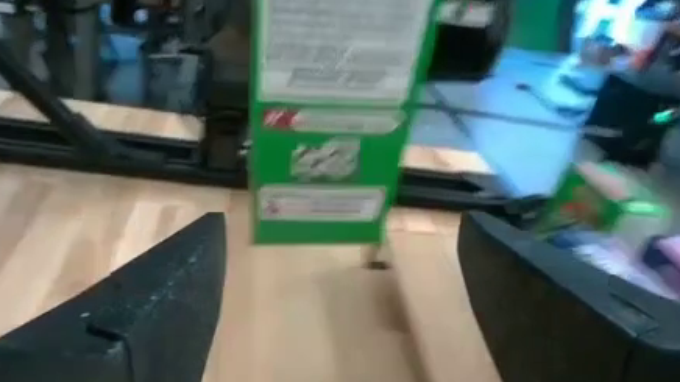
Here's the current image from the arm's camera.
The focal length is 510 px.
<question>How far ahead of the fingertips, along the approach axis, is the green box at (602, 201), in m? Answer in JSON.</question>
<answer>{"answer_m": 0.256}</answer>
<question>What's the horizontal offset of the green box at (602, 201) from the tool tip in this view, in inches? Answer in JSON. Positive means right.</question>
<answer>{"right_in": 8.6}</answer>
